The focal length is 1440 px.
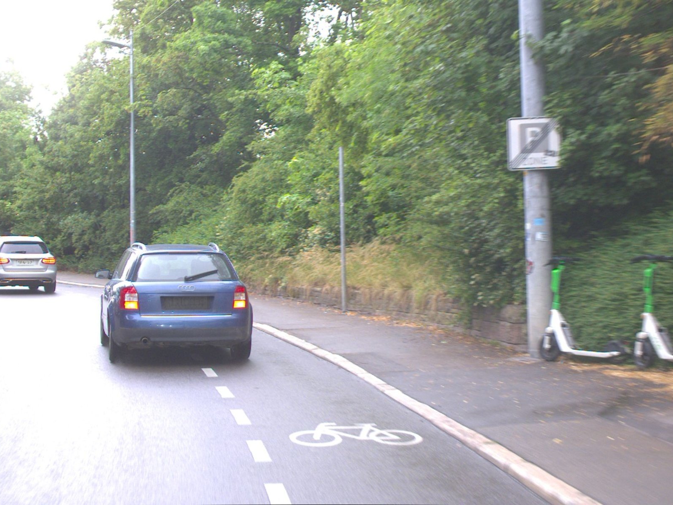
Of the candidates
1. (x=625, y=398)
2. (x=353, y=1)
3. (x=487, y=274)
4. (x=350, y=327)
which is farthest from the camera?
(x=353, y=1)

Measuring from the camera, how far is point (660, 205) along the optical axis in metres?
16.5

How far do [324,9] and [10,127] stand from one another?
26.7m

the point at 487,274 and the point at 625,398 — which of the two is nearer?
the point at 625,398

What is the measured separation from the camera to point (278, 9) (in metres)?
39.4

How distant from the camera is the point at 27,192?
61.5 meters

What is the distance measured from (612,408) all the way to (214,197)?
102ft

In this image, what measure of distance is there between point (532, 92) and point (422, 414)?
5829mm

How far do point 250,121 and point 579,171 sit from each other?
24.8 m

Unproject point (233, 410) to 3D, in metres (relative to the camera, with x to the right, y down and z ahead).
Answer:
(-0.91, 1.39, 12.71)

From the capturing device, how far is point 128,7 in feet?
173

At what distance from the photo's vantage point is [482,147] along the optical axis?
1754 centimetres

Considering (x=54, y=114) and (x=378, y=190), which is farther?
(x=54, y=114)

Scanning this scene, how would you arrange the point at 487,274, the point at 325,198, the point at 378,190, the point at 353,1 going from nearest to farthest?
the point at 487,274
the point at 378,190
the point at 325,198
the point at 353,1

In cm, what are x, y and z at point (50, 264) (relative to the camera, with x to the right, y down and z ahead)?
(-715, 29, 3589)

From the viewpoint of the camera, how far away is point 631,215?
55.6 feet

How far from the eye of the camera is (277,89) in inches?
1597

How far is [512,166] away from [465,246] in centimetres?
343

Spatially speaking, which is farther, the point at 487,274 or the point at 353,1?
the point at 353,1

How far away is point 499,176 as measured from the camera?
17301 mm

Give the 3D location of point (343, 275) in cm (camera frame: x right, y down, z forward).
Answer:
(13, 44, 2812)

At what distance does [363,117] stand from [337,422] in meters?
18.5

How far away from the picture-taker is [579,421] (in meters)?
11.3
